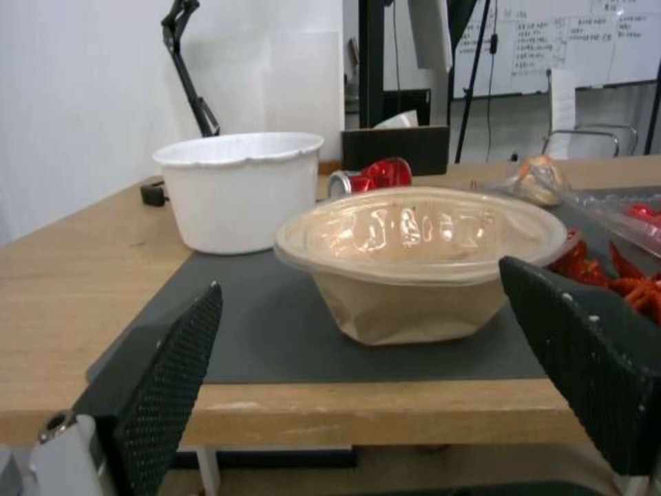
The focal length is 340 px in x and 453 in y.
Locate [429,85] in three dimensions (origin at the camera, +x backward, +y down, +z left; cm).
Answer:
(-267.2, -99.3, -80.1)

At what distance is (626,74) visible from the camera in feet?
7.857

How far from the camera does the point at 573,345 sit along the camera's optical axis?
0.274ft

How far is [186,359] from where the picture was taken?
0.092 meters

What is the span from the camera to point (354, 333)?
0.827ft

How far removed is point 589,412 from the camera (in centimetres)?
8.0

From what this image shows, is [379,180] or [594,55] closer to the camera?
[379,180]

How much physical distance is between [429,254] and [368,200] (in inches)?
2.67

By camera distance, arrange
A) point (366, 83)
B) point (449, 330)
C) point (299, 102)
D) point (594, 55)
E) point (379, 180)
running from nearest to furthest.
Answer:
1. point (449, 330)
2. point (379, 180)
3. point (299, 102)
4. point (366, 83)
5. point (594, 55)

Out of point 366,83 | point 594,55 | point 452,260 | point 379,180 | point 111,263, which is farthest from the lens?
point 594,55

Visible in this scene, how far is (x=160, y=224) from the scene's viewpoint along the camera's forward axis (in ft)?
1.752

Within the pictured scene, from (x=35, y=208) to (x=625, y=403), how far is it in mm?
1157

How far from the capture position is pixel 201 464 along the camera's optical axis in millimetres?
1020

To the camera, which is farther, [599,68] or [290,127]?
[599,68]

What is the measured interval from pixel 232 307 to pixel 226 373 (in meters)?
0.080

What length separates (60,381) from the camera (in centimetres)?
25.1

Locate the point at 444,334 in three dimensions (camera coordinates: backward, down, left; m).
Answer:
(-0.249, 0.047, -0.085)

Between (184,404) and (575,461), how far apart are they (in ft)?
4.484

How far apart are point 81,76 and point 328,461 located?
3.502 feet

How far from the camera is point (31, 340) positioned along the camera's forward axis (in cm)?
29.5

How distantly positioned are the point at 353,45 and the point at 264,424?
2.646m

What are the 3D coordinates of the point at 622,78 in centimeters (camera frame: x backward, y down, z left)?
(-240.1, -93.5, -211.9)

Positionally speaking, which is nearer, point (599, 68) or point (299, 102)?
point (299, 102)
